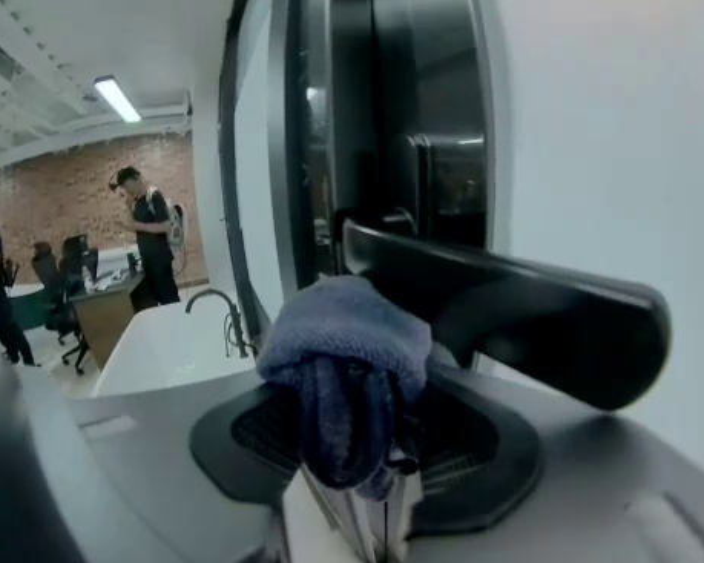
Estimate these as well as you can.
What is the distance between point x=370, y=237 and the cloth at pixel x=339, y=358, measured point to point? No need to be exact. 6cm
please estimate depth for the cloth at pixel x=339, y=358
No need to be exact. 8cm
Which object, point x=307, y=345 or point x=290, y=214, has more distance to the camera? point x=290, y=214
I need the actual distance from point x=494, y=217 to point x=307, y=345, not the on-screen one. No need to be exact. 10cm
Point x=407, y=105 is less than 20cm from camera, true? yes
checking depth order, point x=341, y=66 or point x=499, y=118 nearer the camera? point x=499, y=118
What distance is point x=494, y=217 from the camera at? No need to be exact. 9cm
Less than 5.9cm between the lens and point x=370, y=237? no
